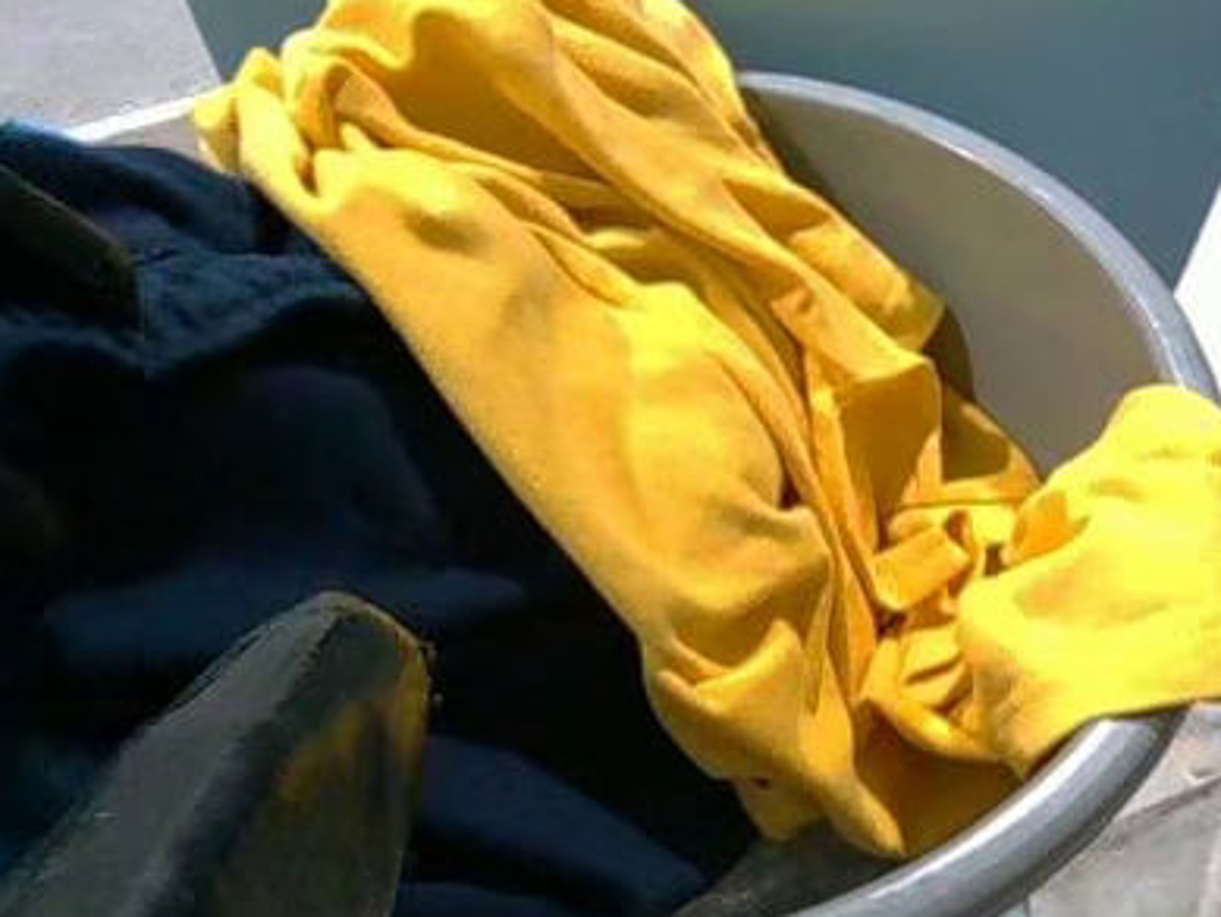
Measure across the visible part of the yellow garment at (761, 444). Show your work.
Real size ~ 26.3 cm
Edges: (249, 57), (1113, 711)
Apparent size = sqrt((1113 - 249)**2 + (711 - 57)**2) = 1084 px
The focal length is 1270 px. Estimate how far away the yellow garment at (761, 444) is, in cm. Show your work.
Distance = focal length * real size / apparent size = 1270 * 26.3 / 1084 = 30.8 cm
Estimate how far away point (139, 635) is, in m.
0.23
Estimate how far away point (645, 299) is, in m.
0.33
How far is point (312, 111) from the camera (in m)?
0.30
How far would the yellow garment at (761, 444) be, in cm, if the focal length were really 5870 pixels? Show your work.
Distance = focal length * real size / apparent size = 5870 * 26.3 / 1084 = 142.4 cm
